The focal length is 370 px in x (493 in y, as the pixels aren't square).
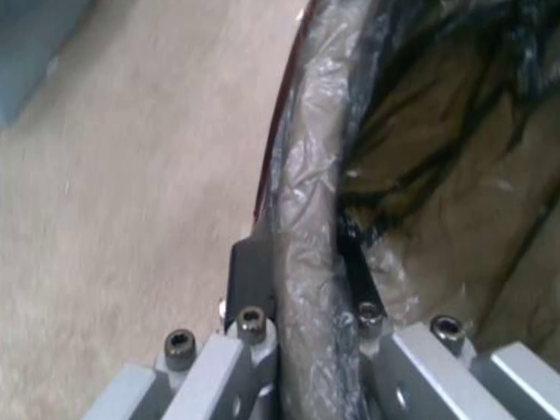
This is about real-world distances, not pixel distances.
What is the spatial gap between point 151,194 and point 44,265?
162 millimetres

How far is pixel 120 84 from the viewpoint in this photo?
64.6 cm

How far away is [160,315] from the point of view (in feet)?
1.540

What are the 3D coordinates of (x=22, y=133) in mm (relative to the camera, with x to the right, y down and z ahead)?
(-421, -94, 573)

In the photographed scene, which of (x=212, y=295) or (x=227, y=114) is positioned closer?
(x=212, y=295)

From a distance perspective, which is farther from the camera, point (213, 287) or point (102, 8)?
point (102, 8)

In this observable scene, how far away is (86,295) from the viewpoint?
1.535 ft

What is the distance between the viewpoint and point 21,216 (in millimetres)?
506

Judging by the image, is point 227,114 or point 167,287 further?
point 227,114

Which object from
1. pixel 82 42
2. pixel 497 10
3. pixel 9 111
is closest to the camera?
pixel 497 10

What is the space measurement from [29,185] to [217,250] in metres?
0.300

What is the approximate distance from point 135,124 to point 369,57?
56.3cm

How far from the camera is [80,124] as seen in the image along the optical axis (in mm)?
595

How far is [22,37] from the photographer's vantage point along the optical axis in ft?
1.779

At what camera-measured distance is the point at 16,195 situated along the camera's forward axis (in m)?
0.521

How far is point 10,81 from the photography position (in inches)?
21.57

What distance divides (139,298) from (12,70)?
34.7 cm

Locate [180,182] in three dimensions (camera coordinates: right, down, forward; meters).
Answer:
(-0.156, -0.031, 0.566)

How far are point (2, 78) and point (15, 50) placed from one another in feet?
0.127

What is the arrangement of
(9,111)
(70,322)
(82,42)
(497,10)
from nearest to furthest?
(497,10)
(70,322)
(9,111)
(82,42)

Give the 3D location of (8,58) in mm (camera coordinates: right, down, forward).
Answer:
(-409, -172, 527)

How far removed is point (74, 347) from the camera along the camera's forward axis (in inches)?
17.18

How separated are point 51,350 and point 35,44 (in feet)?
1.259
